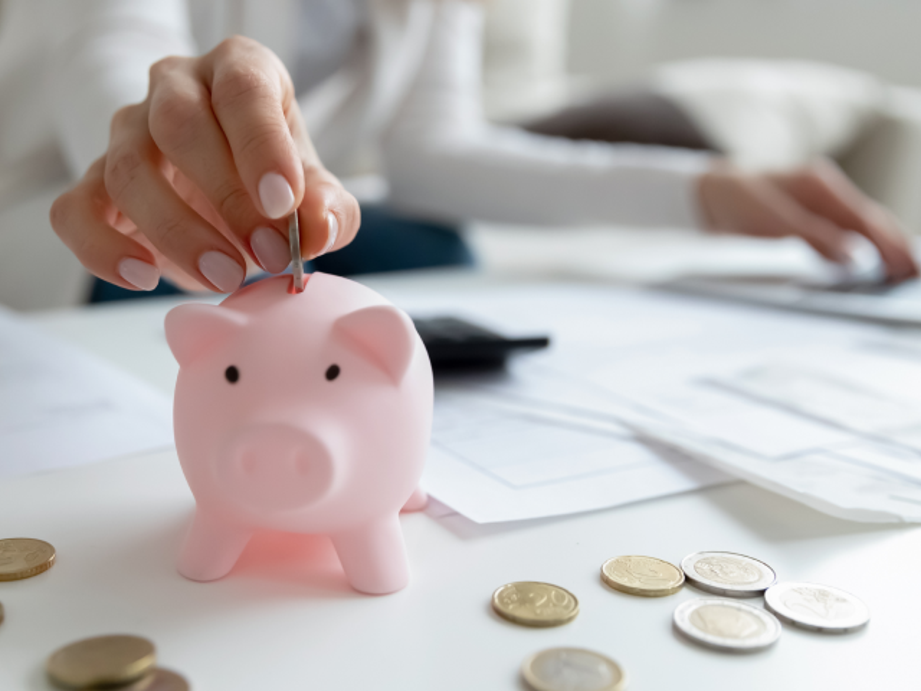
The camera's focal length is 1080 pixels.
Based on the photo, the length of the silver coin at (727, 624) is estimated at 26 mm.
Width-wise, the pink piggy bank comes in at 65 mm.
